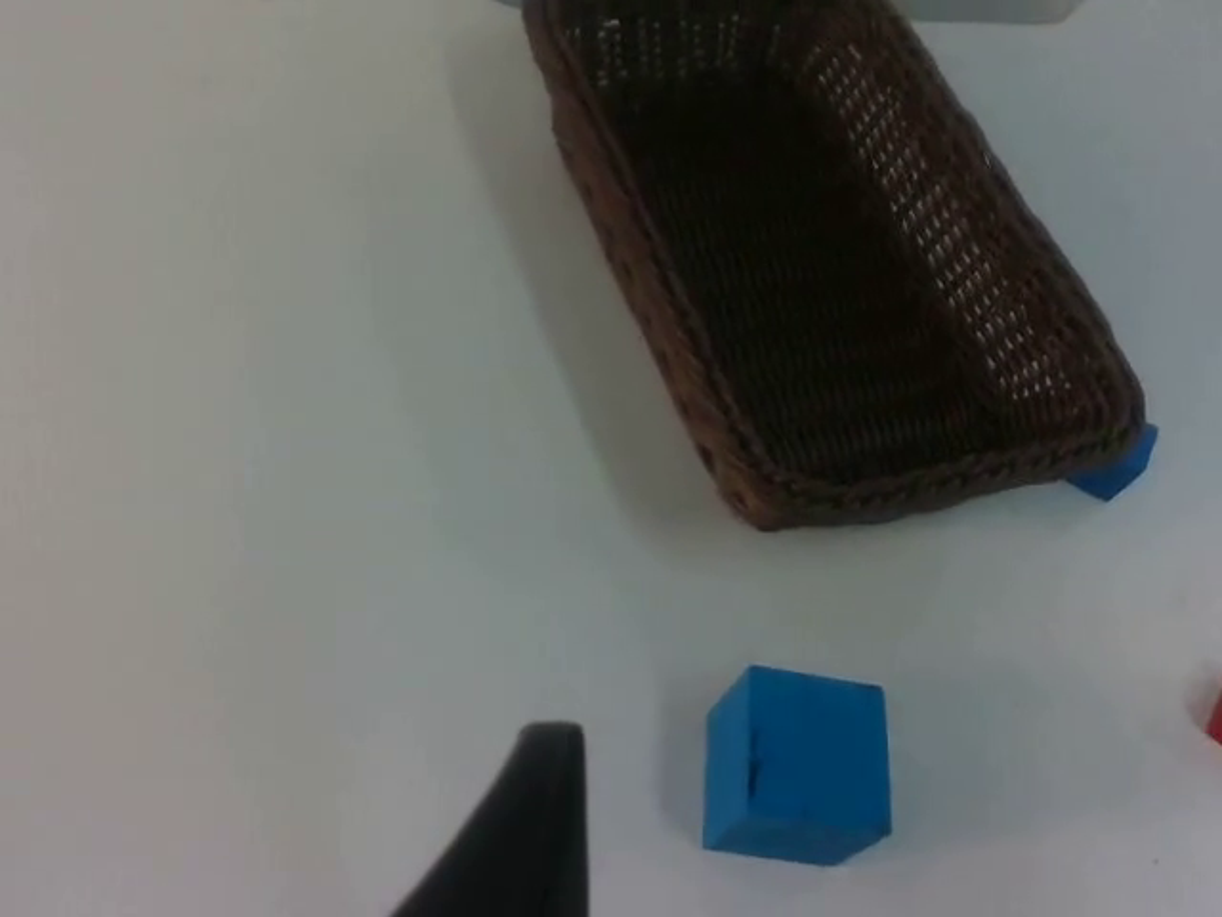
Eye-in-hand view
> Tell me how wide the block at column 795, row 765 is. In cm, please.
6
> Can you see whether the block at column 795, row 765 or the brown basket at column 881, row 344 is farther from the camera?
brown basket
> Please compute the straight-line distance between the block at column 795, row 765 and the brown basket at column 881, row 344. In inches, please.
9
